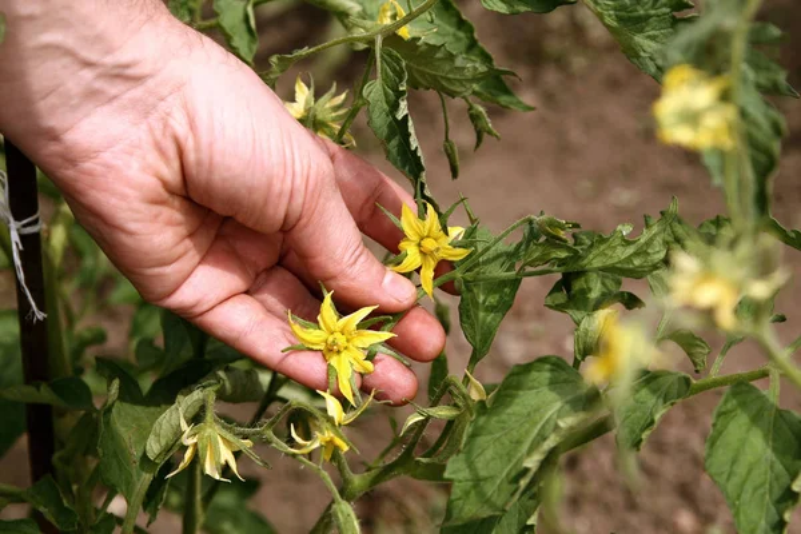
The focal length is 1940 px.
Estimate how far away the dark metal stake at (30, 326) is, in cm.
61.5
